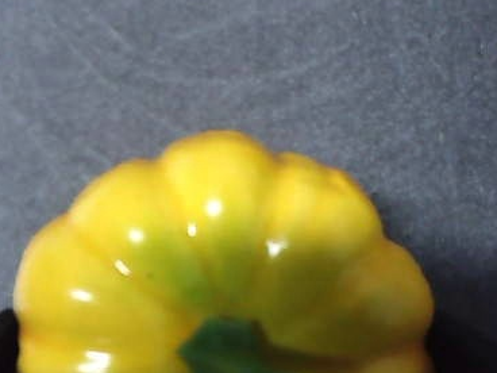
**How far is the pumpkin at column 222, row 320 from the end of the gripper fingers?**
approximately 33 mm

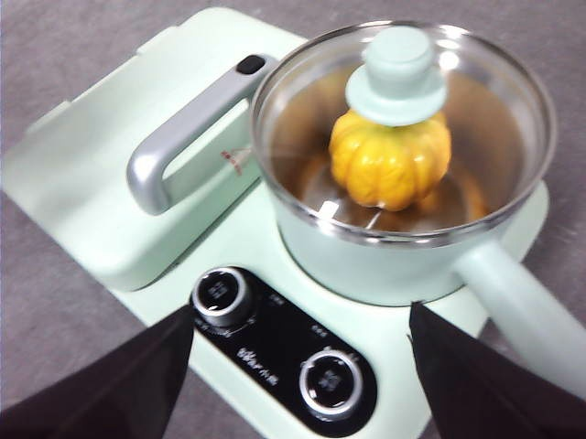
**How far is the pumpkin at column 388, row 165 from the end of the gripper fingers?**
approximately 159 mm

